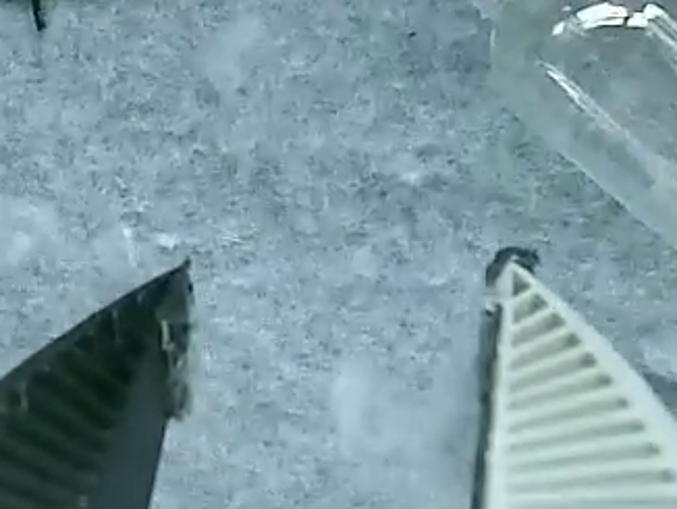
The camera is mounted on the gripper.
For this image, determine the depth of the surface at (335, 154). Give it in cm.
Roughly 22.4 centimeters from the viewpoint.
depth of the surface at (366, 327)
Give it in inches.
It's about 9.3 inches away.
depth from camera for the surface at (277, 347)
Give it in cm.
Around 23.8 centimeters.
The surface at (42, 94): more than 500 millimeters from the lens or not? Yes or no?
No
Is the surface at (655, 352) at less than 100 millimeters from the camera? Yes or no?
No
